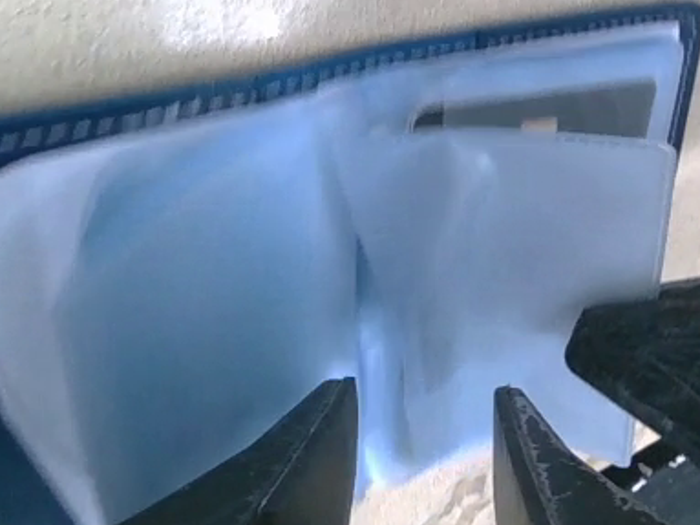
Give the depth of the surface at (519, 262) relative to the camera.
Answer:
14.9 cm.
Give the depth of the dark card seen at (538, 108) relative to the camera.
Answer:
15.1 cm.
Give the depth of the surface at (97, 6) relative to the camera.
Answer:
11.2 cm.
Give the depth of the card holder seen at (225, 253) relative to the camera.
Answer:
13.2 cm.
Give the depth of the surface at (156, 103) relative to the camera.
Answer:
12.1 cm.
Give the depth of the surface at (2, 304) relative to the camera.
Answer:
12.2 cm.
